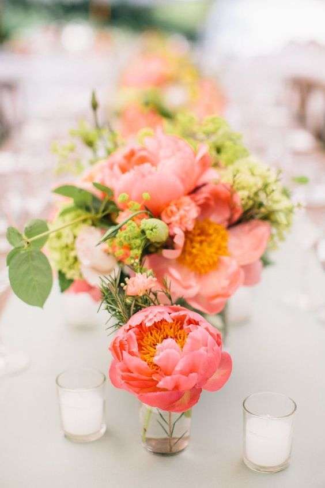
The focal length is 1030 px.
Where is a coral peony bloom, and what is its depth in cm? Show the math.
Location: (154, 170)
Opposite edges: (83, 178), (210, 165)
Apparent span = √((210 − 83)² + (178 − 165)²) = 128 px
True span ≈ 13.6 cm
Depth = focal length × true span / apparent span = 1030 × 13.6 / 128 = 109.4 cm
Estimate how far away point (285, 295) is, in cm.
144.6
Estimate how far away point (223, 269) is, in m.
1.10
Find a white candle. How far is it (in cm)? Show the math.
Location: (268, 440)
Opposite edges: (260, 465), (275, 419)
Apparent span = √((275 − 260)² + (465 − 419)²) = 48 px
True span ≈ 4.6 cm
Depth = focal length × true span / apparent span = 1030 × 4.6 / 48 = 98.7 cm
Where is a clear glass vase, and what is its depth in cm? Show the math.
Location: (164, 430)
Opposite edges: (140, 418), (189, 442)
Apparent span = √((189 − 140)² + (442 − 418)²) = 55 px
True span ≈ 5.3 cm
Depth = focal length × true span / apparent span = 1030 × 5.3 / 55 = 99.3 cm
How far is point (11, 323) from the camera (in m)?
1.35
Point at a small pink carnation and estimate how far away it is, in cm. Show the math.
Location: (181, 214)
Opposite edges: (167, 224), (195, 203)
Apparent span = √((195 − 167)² + (224 − 203)²) = 35 px
True span ≈ 3.6 cm
Depth = focal length × true span / apparent span = 1030 × 3.6 / 35 = 105.9 cm
